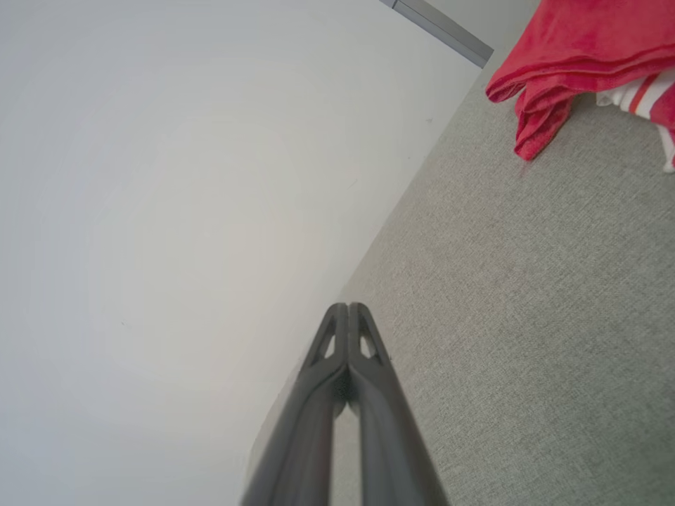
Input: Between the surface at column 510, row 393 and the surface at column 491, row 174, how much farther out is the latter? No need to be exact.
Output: 0.08 metres
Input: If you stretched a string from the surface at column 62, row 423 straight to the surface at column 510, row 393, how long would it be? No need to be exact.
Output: 0.82 metres
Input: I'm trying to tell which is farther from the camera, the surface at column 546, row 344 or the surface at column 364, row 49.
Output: the surface at column 364, row 49
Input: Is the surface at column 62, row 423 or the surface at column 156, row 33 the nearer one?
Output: the surface at column 156, row 33
